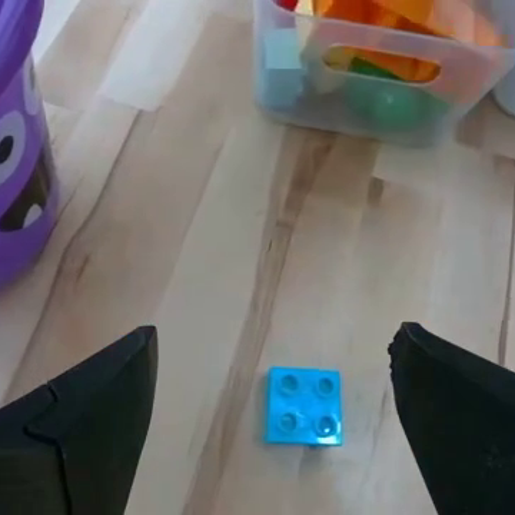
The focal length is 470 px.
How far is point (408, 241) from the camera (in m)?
0.258
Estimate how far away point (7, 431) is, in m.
0.060
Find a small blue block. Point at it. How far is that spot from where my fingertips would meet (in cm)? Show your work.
Where the fingertips would meet: at (274, 342), depth ≈ 11.0 cm
Small blue block: at (305, 388), depth ≈ 20.3 cm
Forward = object depth − fingertip depth = 20.3 − 11.0 = 9.3 cm
Right of the fingertips ≈ 2.2 cm
Down from the fingertips ≈ 3.6 cm
Straight-line distance = √(forward² + right² + down²) = √(9.3² + 2.2² + 3.6²) = 10.2 cm
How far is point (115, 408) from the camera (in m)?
0.078
